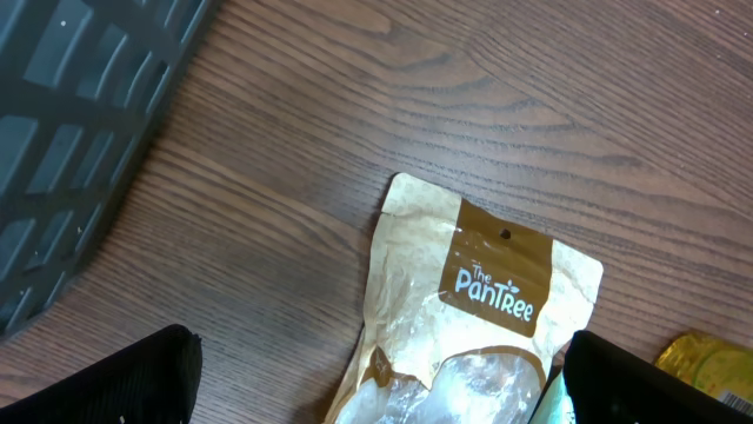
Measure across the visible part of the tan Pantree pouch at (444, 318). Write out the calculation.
Real span ≈ 12.3 cm
Edge pixels: (365, 298), (558, 348)
Span in the image = √((558 − 365)² + (348 − 298)²) = 199 px
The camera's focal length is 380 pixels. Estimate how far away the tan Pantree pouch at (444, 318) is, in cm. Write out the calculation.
Depth = focal length × real span ÷ span in the image = 380 × 12.3 ÷ 199 = 23.5 cm
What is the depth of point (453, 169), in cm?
23.9
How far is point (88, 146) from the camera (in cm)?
16.3
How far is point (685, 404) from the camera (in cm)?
6.1
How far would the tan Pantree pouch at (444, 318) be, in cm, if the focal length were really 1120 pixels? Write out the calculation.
Depth = focal length × real span ÷ span in the image = 1120 × 12.3 ÷ 199 = 69.2 cm
